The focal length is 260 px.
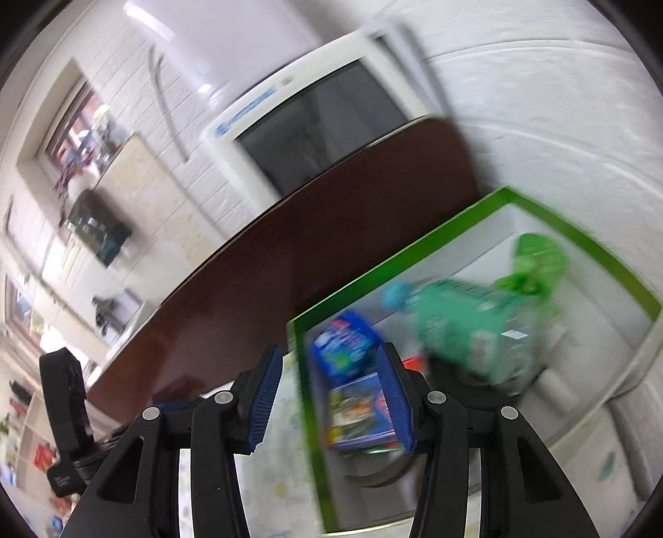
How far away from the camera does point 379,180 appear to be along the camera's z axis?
0.20 meters

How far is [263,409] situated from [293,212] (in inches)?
6.29

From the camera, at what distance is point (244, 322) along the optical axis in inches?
10.25

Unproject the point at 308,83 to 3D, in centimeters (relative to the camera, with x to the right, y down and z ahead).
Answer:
(-2.1, -19.1, 18.9)

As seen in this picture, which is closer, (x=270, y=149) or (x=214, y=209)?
(x=270, y=149)

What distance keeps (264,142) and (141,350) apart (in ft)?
0.98

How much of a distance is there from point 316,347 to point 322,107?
0.749 ft

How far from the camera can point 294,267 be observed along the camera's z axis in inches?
9.16

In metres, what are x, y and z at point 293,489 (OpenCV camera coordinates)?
(-0.036, 0.203, 0.189)

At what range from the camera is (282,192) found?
0.23 m

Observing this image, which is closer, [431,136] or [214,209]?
[431,136]

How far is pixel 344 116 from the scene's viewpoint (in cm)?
20.7

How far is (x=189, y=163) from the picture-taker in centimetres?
57.9

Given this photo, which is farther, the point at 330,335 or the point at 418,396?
the point at 330,335

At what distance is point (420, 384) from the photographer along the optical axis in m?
0.09

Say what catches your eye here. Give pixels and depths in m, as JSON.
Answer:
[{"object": "blue carton", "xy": [360, 409], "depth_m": 0.179}, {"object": "dark screen", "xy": [323, 125], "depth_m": 0.211}, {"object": "green box", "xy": [415, 249], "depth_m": 0.229}]

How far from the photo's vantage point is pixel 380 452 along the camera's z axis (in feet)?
0.55

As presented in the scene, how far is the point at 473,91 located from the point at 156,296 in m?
1.00
